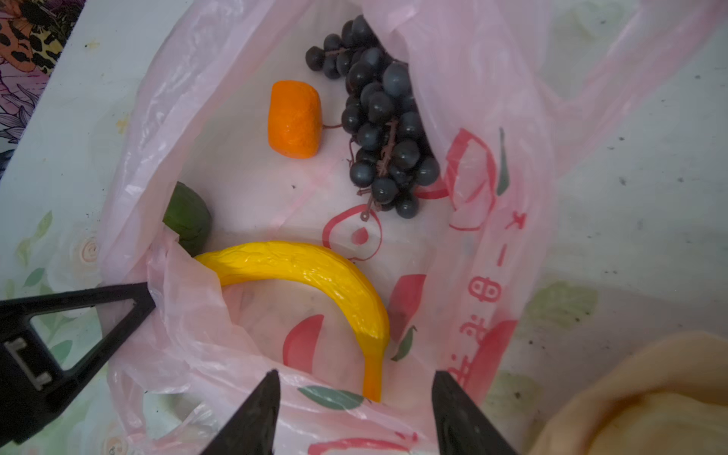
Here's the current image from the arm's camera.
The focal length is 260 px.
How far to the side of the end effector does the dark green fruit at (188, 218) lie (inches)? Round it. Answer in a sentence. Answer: Taken left-right from the claw, the dark green fruit at (188, 218) is located 5 in to the left.
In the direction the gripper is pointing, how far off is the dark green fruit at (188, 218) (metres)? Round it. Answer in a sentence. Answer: Along the gripper's pointing direction, the dark green fruit at (188, 218) lies ahead of the fingertips by 0.13 m.
